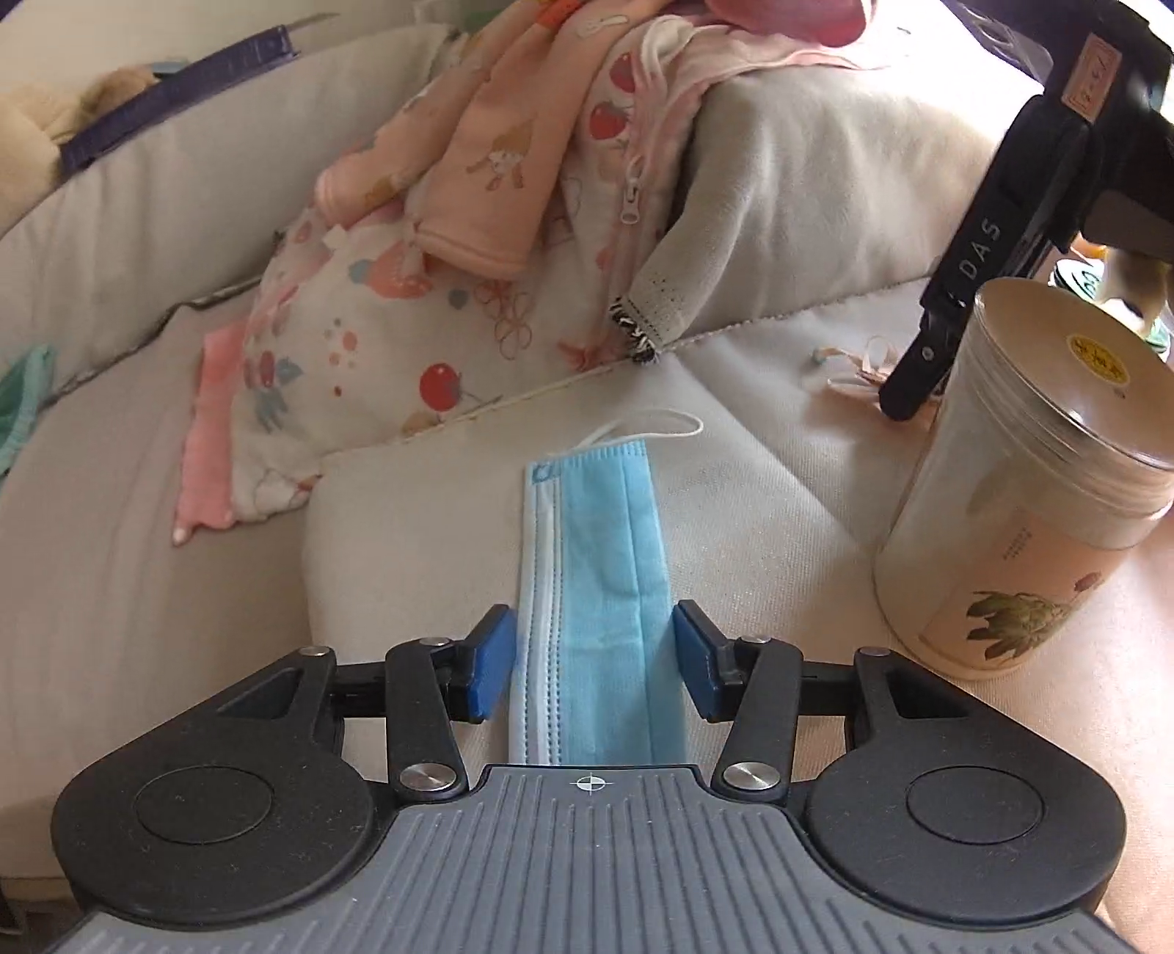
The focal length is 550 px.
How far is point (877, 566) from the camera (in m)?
0.166
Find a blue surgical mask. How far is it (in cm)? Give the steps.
Location: (599, 588)
Edge pixels: (517, 602), (671, 600)
Span in pixels = sqrt((671 - 517)**2 + (602 - 600)**2) = 154 px
Physical span ~ 4.7 cm
Depth = focal length * physical span / span in pixels = 550 * 4.7 / 154 = 16.8 cm
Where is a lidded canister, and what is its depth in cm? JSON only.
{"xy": [1028, 478], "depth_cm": 8.8}
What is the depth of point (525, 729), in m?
0.137
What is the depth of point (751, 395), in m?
0.233
